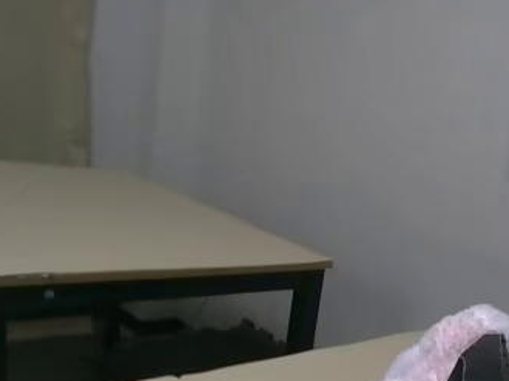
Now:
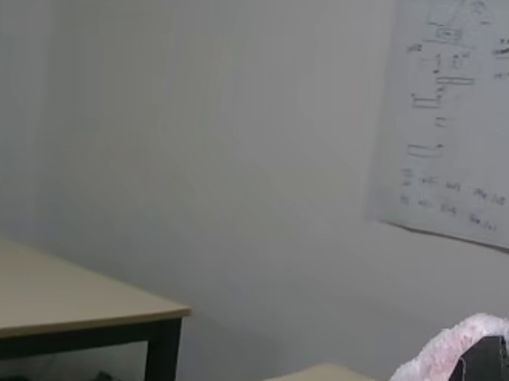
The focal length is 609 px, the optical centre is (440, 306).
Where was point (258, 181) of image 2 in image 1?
[398, 138]
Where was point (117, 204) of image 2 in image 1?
[266, 160]
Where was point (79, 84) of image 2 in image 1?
[236, 45]
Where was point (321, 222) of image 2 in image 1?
[459, 181]
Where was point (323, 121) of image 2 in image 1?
[466, 77]
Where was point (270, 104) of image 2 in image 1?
[414, 60]
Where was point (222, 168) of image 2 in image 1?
[365, 126]
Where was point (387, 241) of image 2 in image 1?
out of view
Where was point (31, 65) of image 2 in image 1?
[195, 29]
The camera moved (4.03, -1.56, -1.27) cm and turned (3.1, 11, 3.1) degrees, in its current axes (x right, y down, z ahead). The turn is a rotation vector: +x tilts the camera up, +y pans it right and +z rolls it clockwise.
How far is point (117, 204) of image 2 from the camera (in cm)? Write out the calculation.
In image 1: (266, 160)
Lens distortion: small
With the camera's turn undone = (266, 160) rotated by (-3.1, -11, -3.1) degrees = (126, 198)
Parallax in x = 126 - 117 = 9 px, too small to triangulate
Depth by eye ≈ 189.1 cm
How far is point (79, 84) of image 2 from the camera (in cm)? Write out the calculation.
In image 1: (236, 45)
Lens distortion: too large to triangulate
Depth by eye ≈ 191.1 cm
